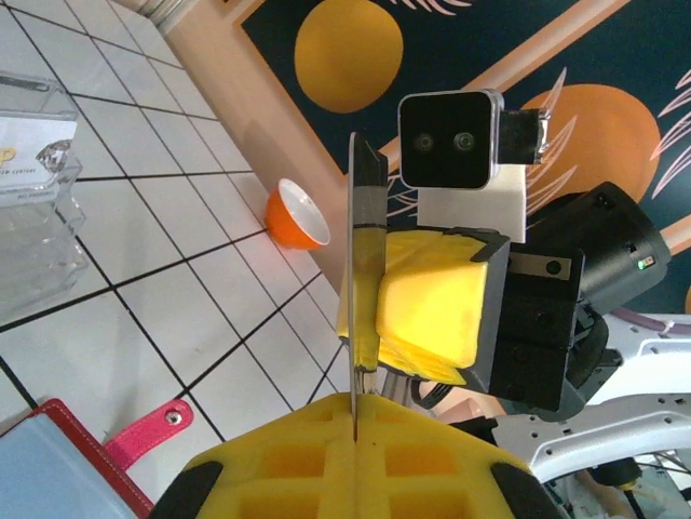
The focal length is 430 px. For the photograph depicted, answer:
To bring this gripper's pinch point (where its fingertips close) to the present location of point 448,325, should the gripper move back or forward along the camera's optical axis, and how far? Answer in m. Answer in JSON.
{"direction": "forward", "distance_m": 0.031}

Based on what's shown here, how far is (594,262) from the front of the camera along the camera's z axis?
0.755 ft

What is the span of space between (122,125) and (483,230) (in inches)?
17.20

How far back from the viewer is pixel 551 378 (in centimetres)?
16.7

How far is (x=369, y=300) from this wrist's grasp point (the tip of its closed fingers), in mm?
30

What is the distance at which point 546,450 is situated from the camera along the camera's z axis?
39.3 cm

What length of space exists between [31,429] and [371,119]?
61.0 centimetres

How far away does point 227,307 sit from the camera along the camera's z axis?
444 millimetres

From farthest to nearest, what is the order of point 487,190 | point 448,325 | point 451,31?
point 451,31, point 487,190, point 448,325

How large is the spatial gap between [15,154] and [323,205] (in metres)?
0.532

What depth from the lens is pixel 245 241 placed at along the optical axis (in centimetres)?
55.1

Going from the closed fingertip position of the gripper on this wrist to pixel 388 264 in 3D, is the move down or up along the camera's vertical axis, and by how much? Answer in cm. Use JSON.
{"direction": "up", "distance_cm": 3.3}

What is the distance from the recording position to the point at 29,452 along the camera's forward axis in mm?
220

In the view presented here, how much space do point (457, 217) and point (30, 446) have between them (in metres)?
0.249

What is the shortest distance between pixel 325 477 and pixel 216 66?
2.621ft

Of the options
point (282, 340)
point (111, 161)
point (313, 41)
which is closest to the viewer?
point (111, 161)

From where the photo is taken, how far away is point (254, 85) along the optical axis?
72.9 cm

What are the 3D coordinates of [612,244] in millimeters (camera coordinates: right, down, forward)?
(145, -9, 228)

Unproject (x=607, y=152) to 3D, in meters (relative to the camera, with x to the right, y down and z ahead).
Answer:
(0.381, -0.157, 0.612)

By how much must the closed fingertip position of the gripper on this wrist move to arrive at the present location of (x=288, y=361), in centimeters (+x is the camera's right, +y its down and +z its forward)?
(-6.3, 7.8, 38.9)

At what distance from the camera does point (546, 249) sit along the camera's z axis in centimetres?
18.4

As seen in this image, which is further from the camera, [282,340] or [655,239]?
[282,340]

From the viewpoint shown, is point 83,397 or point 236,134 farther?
point 236,134

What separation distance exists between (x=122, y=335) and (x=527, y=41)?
0.649m

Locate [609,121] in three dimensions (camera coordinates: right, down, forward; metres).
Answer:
(0.380, -0.200, 0.604)

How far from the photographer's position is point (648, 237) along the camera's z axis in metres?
0.226

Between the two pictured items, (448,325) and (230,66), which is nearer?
(448,325)
